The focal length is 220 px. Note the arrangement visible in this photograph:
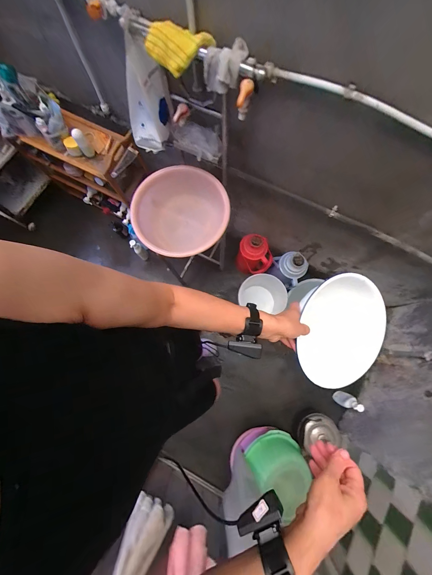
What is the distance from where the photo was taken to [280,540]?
11.91 inches

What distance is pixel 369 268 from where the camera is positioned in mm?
1072

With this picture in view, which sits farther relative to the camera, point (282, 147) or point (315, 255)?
point (315, 255)

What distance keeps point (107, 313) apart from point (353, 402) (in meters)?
1.401

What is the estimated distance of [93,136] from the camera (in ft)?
3.256

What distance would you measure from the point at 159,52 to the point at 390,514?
161.3 centimetres

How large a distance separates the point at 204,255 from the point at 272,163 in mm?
658

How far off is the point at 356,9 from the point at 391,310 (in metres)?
1.356

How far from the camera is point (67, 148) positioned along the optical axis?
97.0cm

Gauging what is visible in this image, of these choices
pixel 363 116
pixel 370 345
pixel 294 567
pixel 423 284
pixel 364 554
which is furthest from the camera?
pixel 423 284

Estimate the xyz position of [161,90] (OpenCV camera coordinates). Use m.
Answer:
(-0.171, -0.625, 0.708)

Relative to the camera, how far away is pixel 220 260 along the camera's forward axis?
4.830 feet

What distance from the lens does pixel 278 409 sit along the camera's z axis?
137.6 centimetres

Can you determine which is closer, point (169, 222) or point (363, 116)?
point (363, 116)

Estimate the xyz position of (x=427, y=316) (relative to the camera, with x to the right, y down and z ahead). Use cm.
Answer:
(104.8, 14.4, 110.9)

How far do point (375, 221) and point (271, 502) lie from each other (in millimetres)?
1132

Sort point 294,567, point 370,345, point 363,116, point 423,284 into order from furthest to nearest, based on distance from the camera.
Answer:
point 423,284 → point 363,116 → point 370,345 → point 294,567

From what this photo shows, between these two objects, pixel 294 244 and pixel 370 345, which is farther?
pixel 294 244

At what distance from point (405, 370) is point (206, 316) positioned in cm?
121.0

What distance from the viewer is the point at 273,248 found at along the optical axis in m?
1.375

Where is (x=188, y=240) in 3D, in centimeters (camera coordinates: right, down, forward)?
(-12.9, -22.2, 105.8)

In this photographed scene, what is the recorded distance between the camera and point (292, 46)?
1.778 feet

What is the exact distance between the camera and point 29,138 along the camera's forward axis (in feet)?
3.137
